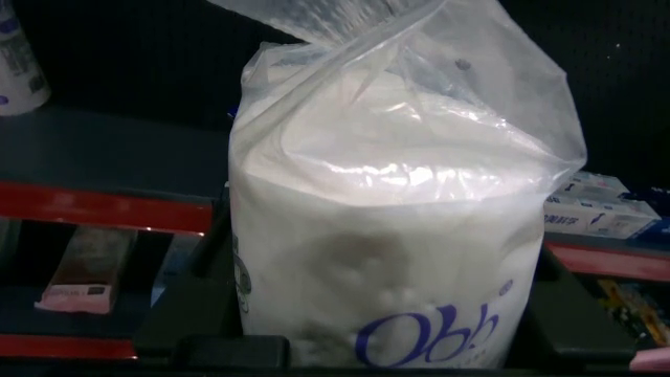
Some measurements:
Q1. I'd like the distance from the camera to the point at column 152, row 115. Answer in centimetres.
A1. 49.4 cm

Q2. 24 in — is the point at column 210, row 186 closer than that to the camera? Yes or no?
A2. Yes

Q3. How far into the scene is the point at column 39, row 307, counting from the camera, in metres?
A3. 0.634 m

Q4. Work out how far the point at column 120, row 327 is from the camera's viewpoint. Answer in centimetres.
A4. 66.6 cm

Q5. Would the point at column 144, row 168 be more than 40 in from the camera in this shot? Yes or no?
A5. No

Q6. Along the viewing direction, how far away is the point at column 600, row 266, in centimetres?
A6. 51.5 cm

